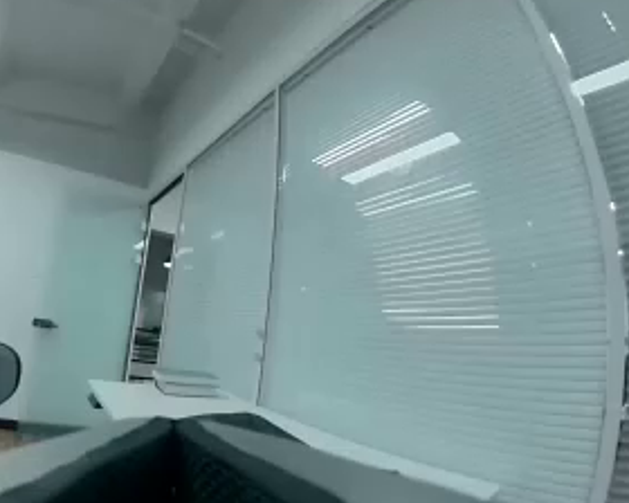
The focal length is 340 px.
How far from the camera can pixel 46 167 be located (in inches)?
96.01

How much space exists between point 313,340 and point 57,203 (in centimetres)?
276.0

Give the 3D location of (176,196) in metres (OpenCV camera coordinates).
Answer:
(-1.165, -0.491, 2.738)

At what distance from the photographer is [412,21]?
1160 mm

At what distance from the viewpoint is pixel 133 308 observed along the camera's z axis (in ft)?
9.344

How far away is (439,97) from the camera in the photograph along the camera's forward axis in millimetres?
1051

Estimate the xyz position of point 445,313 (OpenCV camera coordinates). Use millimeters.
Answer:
(344, 155, 917)

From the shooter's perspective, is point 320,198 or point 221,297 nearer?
point 320,198

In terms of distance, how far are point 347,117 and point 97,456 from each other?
4.614 feet

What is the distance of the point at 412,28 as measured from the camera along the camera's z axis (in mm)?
1158

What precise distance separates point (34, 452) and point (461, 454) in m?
0.944

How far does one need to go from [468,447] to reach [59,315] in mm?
2997

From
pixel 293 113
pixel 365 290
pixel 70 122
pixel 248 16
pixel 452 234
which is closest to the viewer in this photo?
pixel 452 234

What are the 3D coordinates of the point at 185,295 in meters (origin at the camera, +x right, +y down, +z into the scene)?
(-0.803, 0.286, 2.035)

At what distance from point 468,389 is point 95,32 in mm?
3375

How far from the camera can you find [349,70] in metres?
1.372

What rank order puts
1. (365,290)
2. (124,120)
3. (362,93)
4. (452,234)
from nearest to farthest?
(452,234) → (365,290) → (362,93) → (124,120)

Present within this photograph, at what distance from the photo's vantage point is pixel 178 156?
8.747ft

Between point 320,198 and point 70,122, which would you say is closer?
point 320,198

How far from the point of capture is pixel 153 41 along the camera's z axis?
2368mm

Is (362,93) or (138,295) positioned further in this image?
(138,295)

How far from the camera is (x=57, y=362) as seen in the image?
2.250m

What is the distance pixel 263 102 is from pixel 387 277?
4.090 ft
